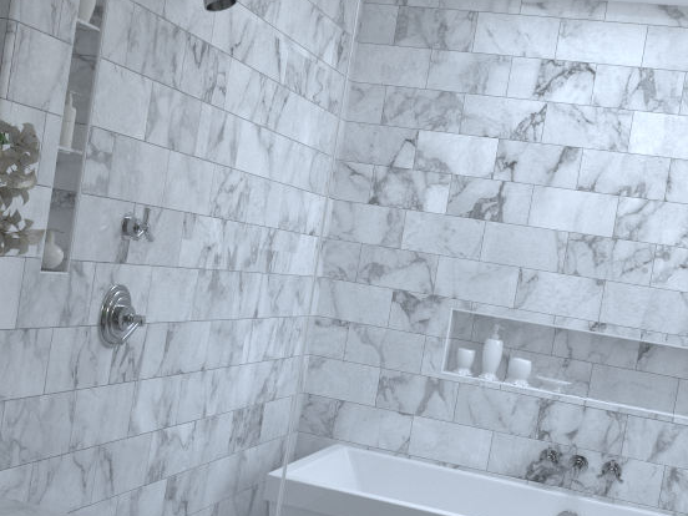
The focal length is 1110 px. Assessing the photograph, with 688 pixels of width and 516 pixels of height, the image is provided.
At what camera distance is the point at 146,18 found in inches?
235

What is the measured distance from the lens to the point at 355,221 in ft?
21.9

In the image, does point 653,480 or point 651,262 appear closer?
point 653,480

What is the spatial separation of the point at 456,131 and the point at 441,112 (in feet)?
0.55

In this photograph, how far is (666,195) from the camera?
20.9ft

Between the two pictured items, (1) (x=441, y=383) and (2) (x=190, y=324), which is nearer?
(2) (x=190, y=324)

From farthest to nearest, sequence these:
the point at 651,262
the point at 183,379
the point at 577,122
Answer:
the point at 577,122, the point at 651,262, the point at 183,379

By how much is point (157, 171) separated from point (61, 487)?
174cm

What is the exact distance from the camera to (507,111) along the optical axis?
6.77 m

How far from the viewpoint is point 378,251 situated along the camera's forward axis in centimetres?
654

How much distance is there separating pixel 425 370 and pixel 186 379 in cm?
143

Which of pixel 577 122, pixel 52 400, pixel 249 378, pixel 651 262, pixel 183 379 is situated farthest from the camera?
pixel 577 122

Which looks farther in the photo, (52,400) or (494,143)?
(494,143)

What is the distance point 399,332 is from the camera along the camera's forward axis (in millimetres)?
6271

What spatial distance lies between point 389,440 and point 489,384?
62 cm

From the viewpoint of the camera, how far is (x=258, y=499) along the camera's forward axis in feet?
18.9

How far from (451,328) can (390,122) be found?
143cm

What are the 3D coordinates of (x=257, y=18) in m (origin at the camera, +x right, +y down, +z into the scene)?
(-0.51, -1.39, 6.44)

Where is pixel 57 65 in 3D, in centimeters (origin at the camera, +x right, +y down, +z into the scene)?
(-147, -99, 565)

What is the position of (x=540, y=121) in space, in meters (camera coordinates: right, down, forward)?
(1.17, -0.81, 6.70)

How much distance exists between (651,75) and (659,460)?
2.35m

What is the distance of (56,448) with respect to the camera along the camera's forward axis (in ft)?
15.8

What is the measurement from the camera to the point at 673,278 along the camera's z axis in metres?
6.14
